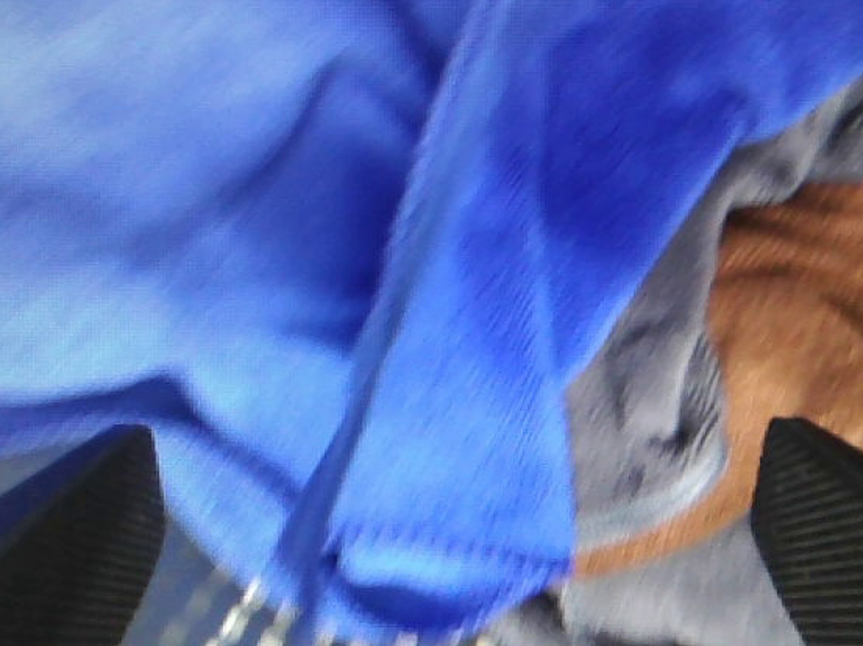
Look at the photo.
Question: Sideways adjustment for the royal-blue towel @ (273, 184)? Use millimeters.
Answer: left by 37 mm

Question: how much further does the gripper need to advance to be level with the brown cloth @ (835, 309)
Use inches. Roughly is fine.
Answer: approx. 2 in

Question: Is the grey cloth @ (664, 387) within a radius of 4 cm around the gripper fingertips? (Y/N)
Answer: N

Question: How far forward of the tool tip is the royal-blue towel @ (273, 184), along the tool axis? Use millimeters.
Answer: approx. 54 mm

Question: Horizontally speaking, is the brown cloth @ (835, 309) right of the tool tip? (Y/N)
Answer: Y

